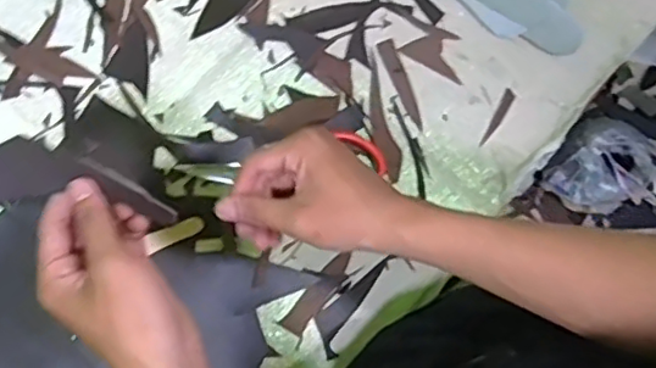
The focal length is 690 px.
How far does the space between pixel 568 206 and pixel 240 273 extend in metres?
0.987

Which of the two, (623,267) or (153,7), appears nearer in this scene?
(623,267)

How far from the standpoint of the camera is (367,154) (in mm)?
728

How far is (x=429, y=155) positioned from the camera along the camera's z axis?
0.754 m

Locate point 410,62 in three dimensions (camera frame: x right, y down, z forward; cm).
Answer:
(8.7, -13.5, 76.8)

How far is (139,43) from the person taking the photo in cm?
71.2

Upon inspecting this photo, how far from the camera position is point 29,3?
2.291ft

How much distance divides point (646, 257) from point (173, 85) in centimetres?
46.5

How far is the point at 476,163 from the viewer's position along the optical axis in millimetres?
765

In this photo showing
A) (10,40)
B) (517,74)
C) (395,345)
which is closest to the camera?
(395,345)

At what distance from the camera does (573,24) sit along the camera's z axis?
31.79 inches

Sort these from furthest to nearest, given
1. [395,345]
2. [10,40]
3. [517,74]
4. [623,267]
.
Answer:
[517,74] > [10,40] > [395,345] > [623,267]

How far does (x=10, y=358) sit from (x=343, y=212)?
388 millimetres

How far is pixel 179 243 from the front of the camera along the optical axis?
2.236 ft

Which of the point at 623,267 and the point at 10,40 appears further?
the point at 10,40

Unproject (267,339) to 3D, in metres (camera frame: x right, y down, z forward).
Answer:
(-0.062, 0.149, 0.690)

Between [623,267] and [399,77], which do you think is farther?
[399,77]

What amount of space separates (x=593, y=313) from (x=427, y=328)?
0.515 ft

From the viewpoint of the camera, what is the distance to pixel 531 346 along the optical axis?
1.561ft

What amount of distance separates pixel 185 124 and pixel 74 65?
136 millimetres

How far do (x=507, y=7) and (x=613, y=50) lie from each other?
0.128 meters

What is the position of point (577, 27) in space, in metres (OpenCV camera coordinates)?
(0.274, -0.179, 0.807)

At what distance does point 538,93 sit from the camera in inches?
31.03
